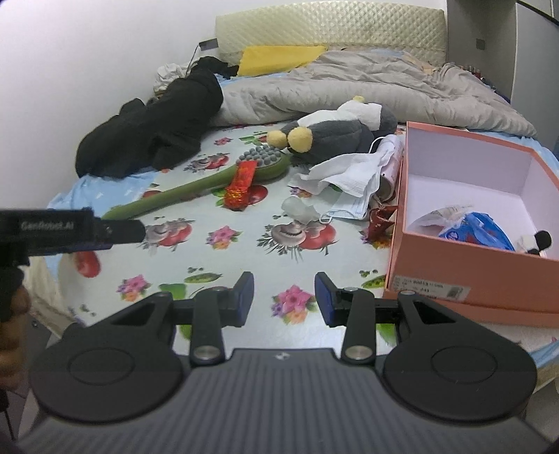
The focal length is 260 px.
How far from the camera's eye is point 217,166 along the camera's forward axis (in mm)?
629

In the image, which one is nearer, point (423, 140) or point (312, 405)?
point (312, 405)

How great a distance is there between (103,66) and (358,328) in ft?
6.116

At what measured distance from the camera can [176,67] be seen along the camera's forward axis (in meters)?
1.651

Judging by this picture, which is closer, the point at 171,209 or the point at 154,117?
the point at 171,209

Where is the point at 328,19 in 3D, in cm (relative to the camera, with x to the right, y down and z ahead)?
(34.3, -148.2, 152.2)

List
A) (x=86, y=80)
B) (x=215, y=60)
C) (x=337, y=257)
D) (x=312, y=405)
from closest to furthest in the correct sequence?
(x=312, y=405) → (x=337, y=257) → (x=86, y=80) → (x=215, y=60)

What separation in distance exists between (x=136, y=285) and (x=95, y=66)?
1558 millimetres

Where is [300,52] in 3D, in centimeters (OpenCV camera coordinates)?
(12.7, -118.3, 161.1)

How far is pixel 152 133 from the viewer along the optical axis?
2.100ft

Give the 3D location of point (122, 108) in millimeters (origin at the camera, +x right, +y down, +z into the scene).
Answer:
(-671, -446, 861)

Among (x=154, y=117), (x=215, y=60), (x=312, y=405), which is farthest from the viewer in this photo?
(x=215, y=60)

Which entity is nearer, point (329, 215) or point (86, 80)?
point (329, 215)

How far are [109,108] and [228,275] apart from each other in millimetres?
1608

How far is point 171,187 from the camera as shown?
587mm

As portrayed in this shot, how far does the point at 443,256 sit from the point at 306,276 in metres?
0.188

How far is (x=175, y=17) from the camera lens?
1.620 meters

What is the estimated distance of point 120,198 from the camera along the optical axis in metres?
0.588

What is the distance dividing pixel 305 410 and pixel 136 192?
68.4 centimetres

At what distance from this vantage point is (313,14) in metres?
1.518

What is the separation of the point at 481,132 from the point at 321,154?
627 millimetres

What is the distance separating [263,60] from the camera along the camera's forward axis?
1618 mm

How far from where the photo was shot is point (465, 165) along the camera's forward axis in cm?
43.7
